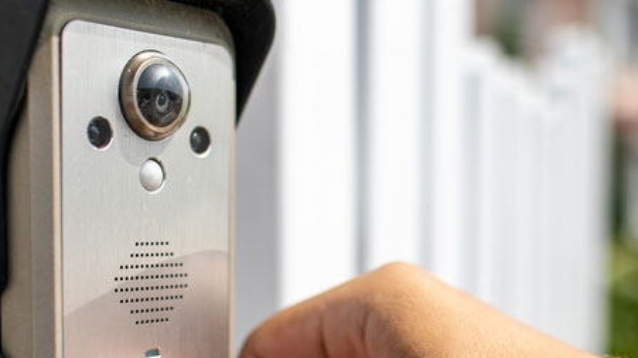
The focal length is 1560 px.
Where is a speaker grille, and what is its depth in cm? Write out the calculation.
Position in the image: (150, 283)
Opposite edges: (145, 324), (156, 241)
Apparent size = √((156 - 145)² + (324 - 241)²) = 84 px
Physical size ≈ 2.3 cm
Distance = focal length · physical size / apparent size = 1560 · 2.3 / 84 = 42.7 cm
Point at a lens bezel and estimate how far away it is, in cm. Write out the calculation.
Position in the image: (132, 96)
Opposite edges: (142, 53), (159, 140)
Apparent size = √((159 - 142)² + (140 - 53)²) = 89 px
Physical size ≈ 2.4 cm
Distance = focal length · physical size / apparent size = 1560 · 2.4 / 89 = 42.1 cm
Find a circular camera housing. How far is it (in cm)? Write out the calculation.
Position in the image: (153, 95)
Opposite edges: (145, 51), (161, 139)
Apparent size = √((161 - 145)² + (139 - 51)²) = 89 px
Physical size ≈ 2.4 cm
Distance = focal length · physical size / apparent size = 1560 · 2.4 / 89 = 42.1 cm
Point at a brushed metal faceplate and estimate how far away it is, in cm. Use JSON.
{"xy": [136, 242], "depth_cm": 42.5}
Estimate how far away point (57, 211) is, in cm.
40.1
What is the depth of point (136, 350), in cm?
42.7
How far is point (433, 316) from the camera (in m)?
0.505
